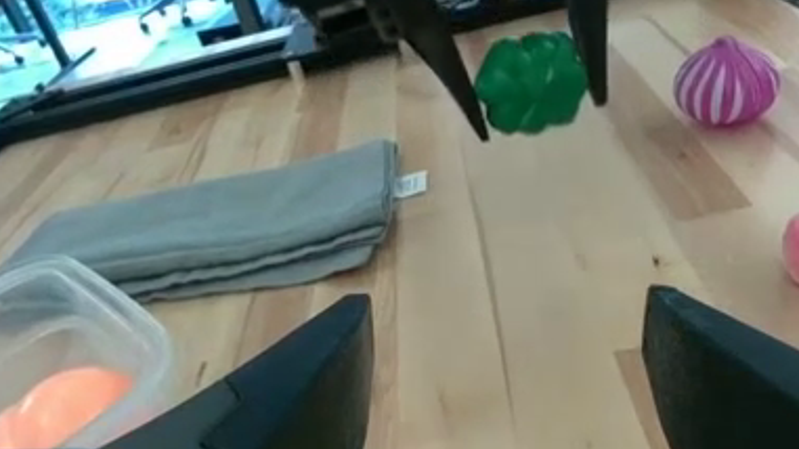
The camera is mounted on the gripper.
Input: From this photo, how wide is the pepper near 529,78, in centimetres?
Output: Approximately 4.5cm.
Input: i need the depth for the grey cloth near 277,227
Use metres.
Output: Depth: 0.389m.
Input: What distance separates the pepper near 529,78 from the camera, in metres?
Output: Its depth is about 0.287m.
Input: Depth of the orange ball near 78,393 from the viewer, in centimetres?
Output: Its depth is about 20.7cm.
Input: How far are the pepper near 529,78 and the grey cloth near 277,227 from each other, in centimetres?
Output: Approximately 17.8cm.
